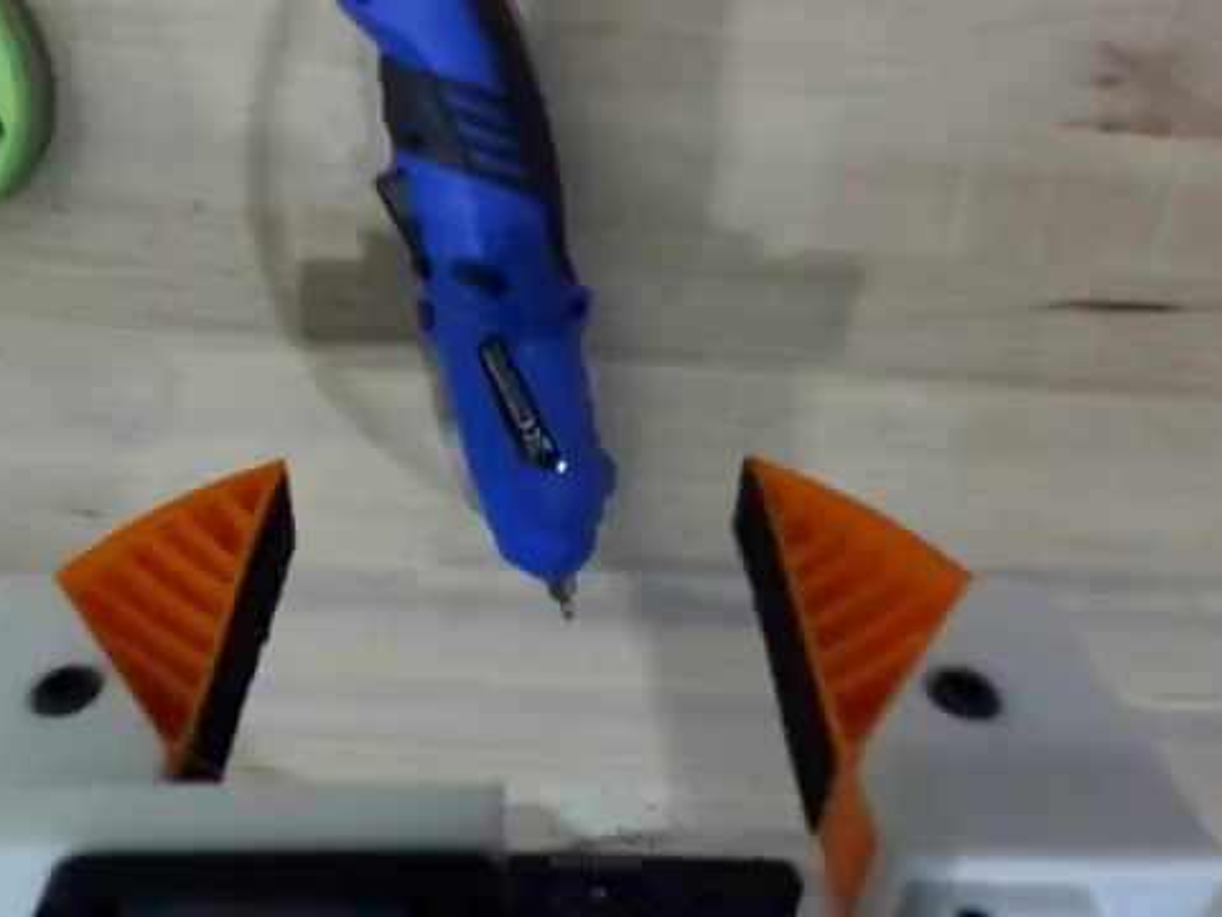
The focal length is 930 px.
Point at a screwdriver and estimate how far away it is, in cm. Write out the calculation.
Pixel: (484, 334)
Edge pixels: (420, 315), (577, 280)
Apparent span = √((577 - 420)² + (315 - 280)²) = 161 px
Physical span ≈ 5.1 cm
Distance from the camera = focal length · physical span / apparent span = 930 · 5.1 / 161 = 29.5 cm
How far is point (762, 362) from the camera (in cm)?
34.0
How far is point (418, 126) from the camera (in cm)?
26.8
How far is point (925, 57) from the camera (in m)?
0.299
